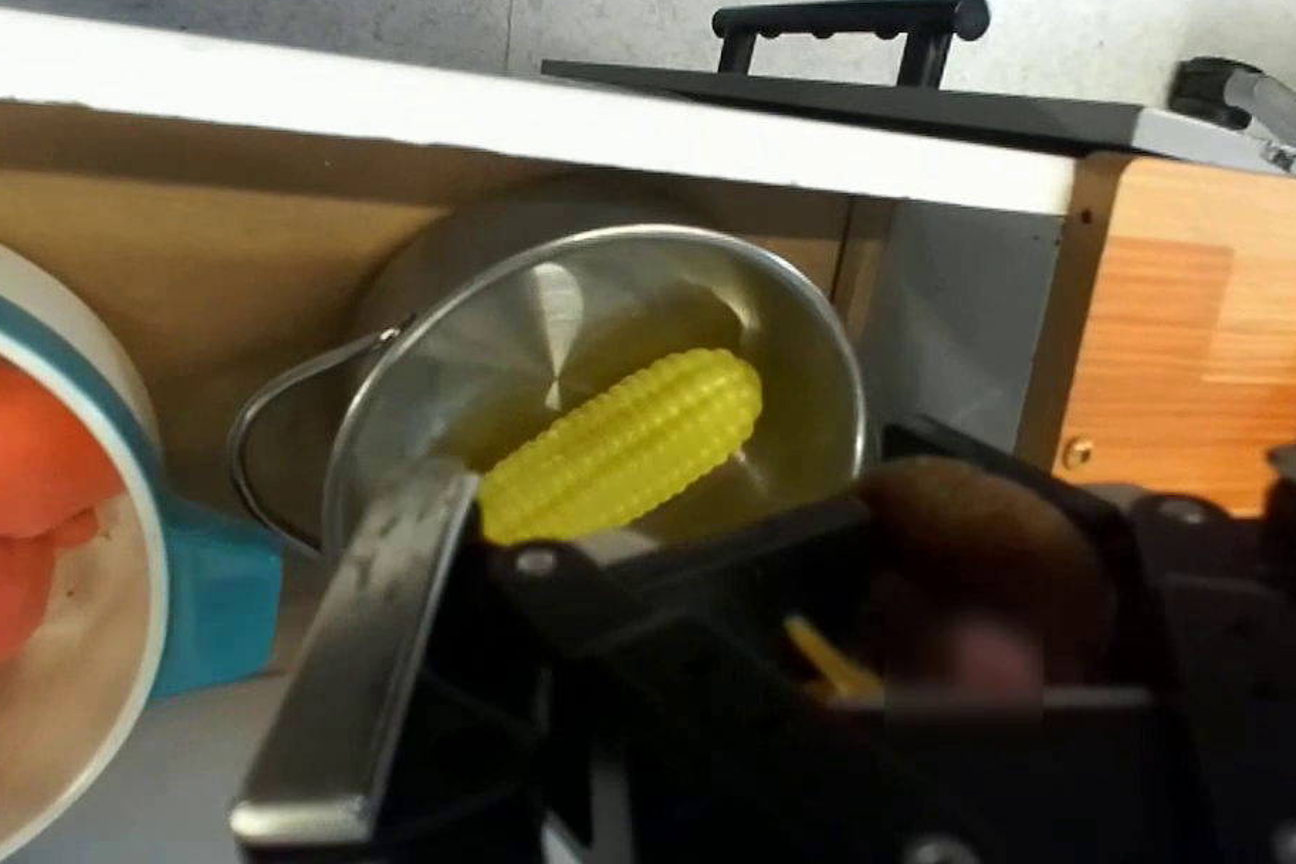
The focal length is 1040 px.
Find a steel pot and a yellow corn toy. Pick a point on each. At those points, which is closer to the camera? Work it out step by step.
Steel pot: at (782, 267), depth: about 21.4 cm
Yellow corn toy: at (639, 439), depth: about 25.6 cm
Comparison: 21.4 < 25.6
Closer to the camera: steel pot
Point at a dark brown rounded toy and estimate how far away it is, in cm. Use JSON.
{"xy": [981, 524], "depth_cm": 12.5}
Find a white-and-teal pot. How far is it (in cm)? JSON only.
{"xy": [129, 410], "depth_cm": 18.6}
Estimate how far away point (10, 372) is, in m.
0.191
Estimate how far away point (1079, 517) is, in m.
0.125
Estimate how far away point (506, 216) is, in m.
0.229
